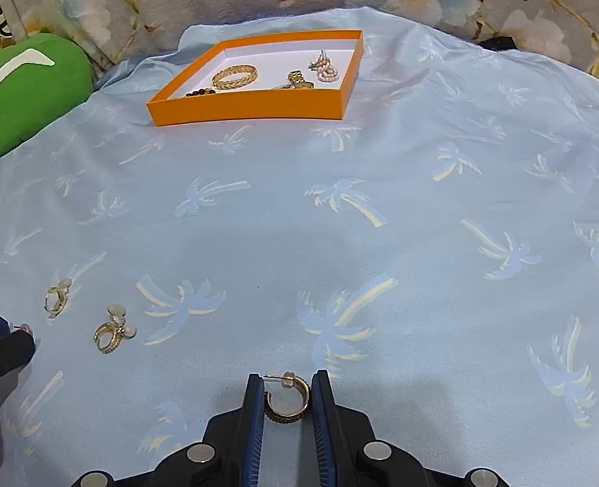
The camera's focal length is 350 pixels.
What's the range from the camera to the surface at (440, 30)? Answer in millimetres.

~463 mm

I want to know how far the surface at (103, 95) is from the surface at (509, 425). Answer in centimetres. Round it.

~62 cm

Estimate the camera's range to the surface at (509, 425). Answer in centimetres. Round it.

~10 cm

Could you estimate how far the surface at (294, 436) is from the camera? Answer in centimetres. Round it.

~11 cm

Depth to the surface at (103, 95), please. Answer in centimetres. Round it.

~46 cm

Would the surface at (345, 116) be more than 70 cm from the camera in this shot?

no

